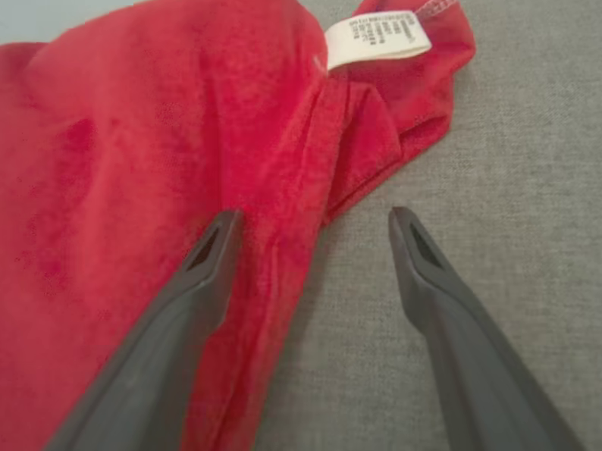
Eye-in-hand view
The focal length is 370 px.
How long do you think the white label at 378,37 is? Answer in cm.

3.3

The white label at 378,37 — depth? Answer in cm.

11.9

Quick check: how far is the white label at 378,37 from the red folds at 108,158? Answer in cm.

9.0

